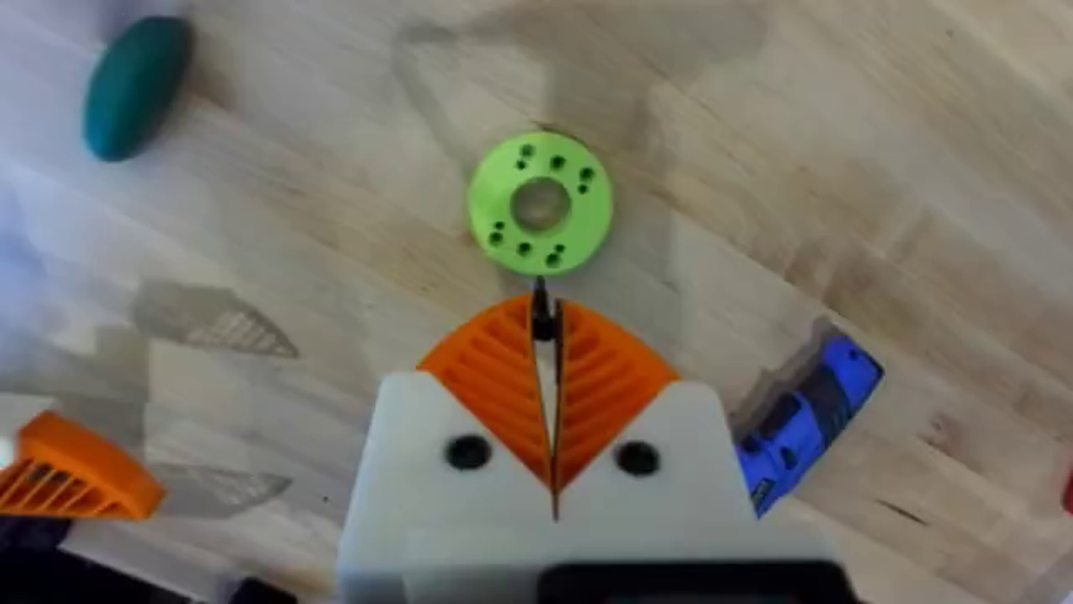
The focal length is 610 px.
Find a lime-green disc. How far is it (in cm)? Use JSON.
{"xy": [542, 160], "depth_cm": 36.4}
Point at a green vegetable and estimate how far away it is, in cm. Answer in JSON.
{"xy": [139, 72], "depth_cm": 32.5}
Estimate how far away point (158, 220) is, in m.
0.38
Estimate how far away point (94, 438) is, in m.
0.26
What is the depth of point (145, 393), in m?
0.42
